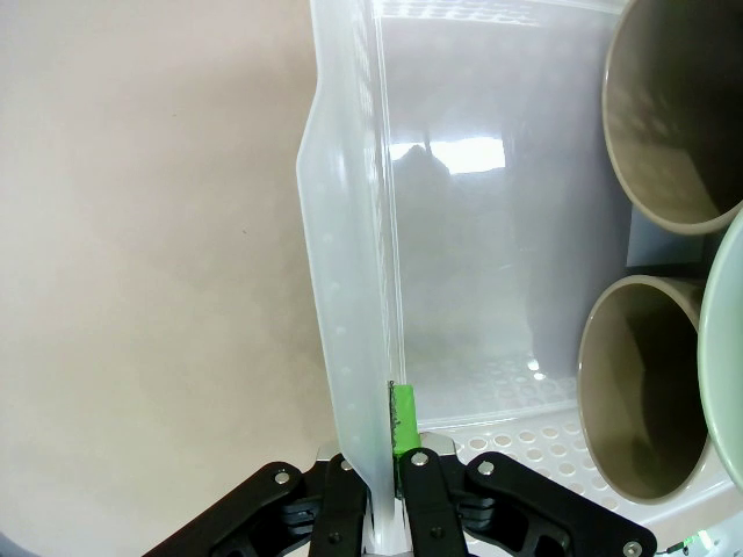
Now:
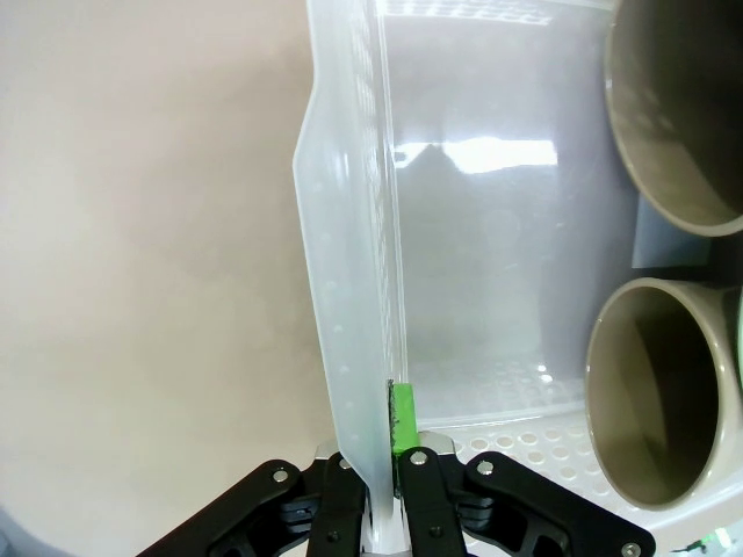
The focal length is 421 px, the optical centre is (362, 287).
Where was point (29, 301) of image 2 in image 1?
out of view
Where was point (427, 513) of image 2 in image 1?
on the gripper
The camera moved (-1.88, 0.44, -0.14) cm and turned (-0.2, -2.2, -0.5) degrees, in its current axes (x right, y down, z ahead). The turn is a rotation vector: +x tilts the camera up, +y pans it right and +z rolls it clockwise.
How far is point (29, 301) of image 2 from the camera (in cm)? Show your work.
Match in image 1: out of view, so can't triangulate
Depth by eye ≈ 17.8 cm
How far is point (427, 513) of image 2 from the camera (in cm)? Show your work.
Match in image 1: it moves with the camera, so can't triangulate
Depth by eye ≈ 8.0 cm
